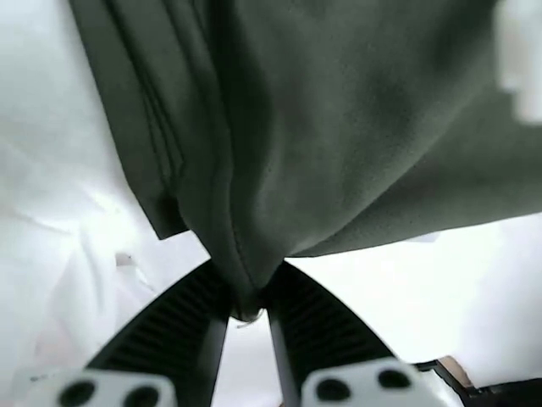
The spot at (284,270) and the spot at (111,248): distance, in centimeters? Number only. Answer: 6.9
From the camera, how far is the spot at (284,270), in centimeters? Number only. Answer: 12.0
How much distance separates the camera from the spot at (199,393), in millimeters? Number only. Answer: 86
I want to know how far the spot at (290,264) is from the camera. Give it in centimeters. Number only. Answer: 12.2
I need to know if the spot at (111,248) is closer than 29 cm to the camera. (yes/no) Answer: yes
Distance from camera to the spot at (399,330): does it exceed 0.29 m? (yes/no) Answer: no
